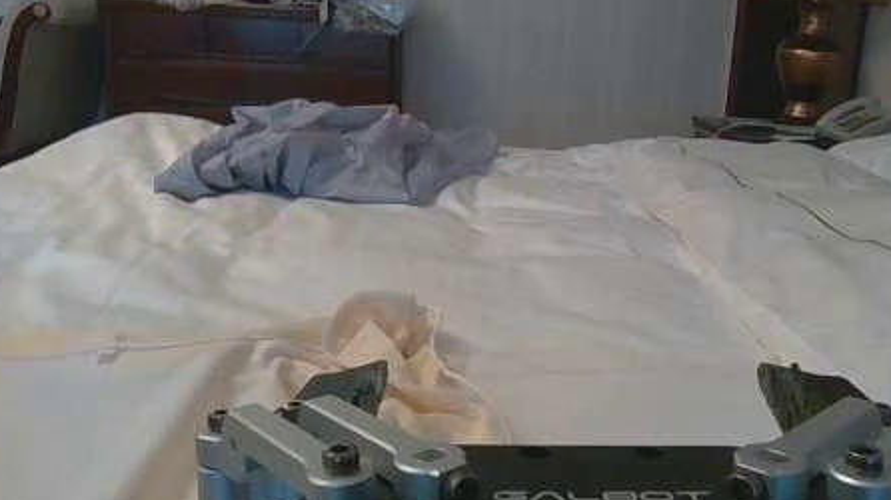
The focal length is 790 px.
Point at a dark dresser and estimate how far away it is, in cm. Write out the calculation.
Position in the image: (206, 61)
Opposite edges: (106, 57), (400, 67)
Apparent span = √((400 − 106)² + (67 − 57)²) = 294 px
Real span ≈ 113.7 cm
Depth = focal length × real span ÷ apparent span = 790 × 113.7 ÷ 294 = 305.5 cm
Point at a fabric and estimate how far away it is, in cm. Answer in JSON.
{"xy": [320, 151], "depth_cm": 122.0}
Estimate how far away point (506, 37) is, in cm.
370.3
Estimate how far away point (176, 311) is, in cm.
73.0
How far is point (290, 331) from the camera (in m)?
0.715
